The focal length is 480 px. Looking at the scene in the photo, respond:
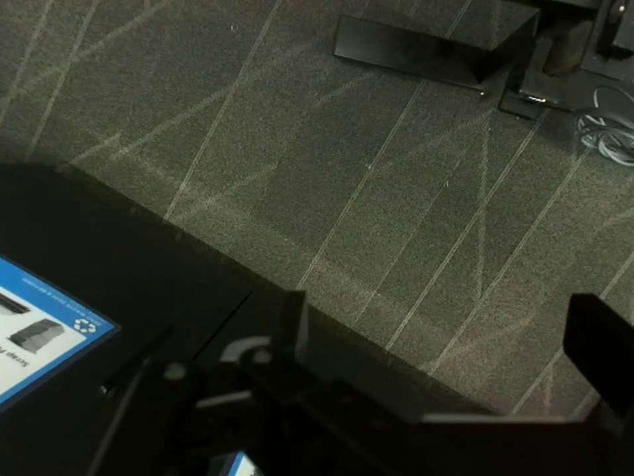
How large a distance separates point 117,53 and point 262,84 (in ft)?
0.966

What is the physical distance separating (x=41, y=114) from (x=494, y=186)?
3.032ft

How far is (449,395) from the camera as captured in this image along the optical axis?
98.5cm

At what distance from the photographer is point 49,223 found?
0.734 meters

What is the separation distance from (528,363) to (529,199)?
0.345m

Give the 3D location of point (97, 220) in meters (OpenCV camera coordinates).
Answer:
(-0.362, -0.029, 0.826)

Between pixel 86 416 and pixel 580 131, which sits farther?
pixel 580 131

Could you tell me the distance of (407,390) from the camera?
885mm

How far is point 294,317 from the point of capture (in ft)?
0.446

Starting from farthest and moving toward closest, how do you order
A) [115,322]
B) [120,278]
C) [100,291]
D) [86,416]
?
[120,278]
[100,291]
[115,322]
[86,416]

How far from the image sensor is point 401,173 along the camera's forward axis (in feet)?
3.129

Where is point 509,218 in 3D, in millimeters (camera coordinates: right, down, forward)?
(383, -39, 941)

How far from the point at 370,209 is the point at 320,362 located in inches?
13.28

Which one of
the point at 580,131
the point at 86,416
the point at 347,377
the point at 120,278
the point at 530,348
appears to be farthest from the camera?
the point at 530,348

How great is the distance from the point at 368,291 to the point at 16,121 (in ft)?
2.625

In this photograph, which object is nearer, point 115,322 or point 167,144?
point 115,322

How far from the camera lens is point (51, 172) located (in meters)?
0.909

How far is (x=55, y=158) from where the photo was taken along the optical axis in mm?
1038

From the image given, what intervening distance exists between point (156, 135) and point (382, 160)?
0.458 metres

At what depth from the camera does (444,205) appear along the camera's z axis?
953 millimetres

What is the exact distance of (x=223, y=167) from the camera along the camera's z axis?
99.9cm

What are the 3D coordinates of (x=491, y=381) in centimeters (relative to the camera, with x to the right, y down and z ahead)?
(37.1, 30.5, 100.5)

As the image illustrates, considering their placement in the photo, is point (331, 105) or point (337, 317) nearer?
point (331, 105)
